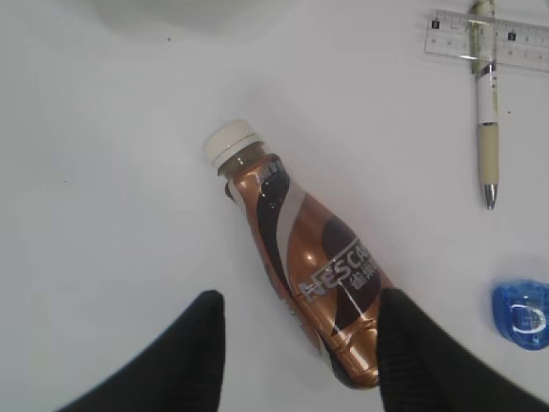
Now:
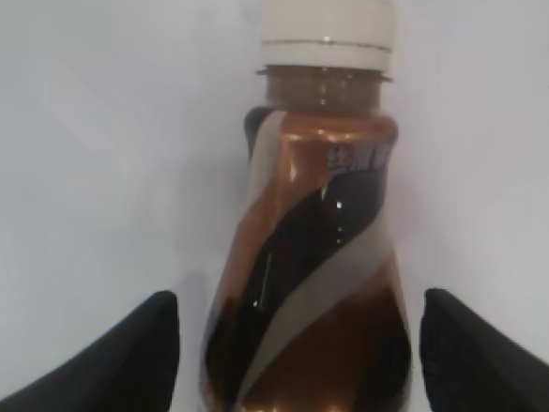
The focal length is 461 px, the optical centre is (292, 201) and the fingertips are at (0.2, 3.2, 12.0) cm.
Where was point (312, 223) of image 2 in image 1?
[267, 204]
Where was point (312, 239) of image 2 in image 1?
[271, 208]
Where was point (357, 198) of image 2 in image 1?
[276, 185]
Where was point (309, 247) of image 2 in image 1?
[272, 211]
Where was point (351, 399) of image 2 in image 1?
[321, 249]
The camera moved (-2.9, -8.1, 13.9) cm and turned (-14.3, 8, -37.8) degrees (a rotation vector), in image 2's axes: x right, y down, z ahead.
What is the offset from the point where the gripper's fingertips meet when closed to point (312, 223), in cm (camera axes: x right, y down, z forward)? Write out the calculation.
Match in image 1: (267, 204)
Lens distortion: small
Without the rotation = (267, 204) rotated by (14.3, -8, 37.8) degrees = (246, 56)
Parallax in y = 56 - 223 = -167 px
Pixels from centre = 56 - 201 = -145 px
Depth = (focal length · move down - pixels from centre · move ahead) / parallax = (461 · (-8.1) - (-145) · 13.9) / (-167) = (-3734.1 - (-2015.5)) / (-167) = -1718.6 / (-167) = 10.3 cm
Right of the camera = (x - centre x) · depth / focal length = (312 - 292) · 10.3 / 461 = 0.4 cm
Down from the camera = (y - centre y) · depth / focal length = (223 - 201) · 10.3 / 461 = 0.5 cm
Offset = (right, down, depth) - fingertips = (0.4, 0.5, 10.3) - (0.2, 3.2, 12.0) = (0.2, -2.7, -1.7) cm
Would closing now pinch that exact spot? no
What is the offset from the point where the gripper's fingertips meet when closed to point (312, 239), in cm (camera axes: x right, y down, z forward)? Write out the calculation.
Match in image 1: (271, 208)
Lens distortion: small
Without the rotation = (271, 208) rotated by (14.3, -8, 37.8) degrees = (247, 62)
Parallax in y = 62 - 239 = -177 px
Pixels from centre = 62 - 201 = -139 px
Depth = (focal length · move down - pixels from centre · move ahead) / parallax = (461 · (-8.1) - (-139) · 13.9) / (-177) = (-3734.1 - (-1932.1)) / (-177) = -1802 / (-177) = 10.2 cm
Right of the camera = (x - centre x) · depth / focal length = (312 - 292) · 10.2 / 461 = 0.4 cm
Down from the camera = (y - centre y) · depth / focal length = (239 - 201) · 10.2 / 461 = 0.8 cm
Offset = (right, down, depth) - fingertips = (0.4, 0.8, 10.2) - (0.2, 3.2, 12.0) = (0.2, -2.4, -1.8) cm
Would closing now pinch that exact spot? no
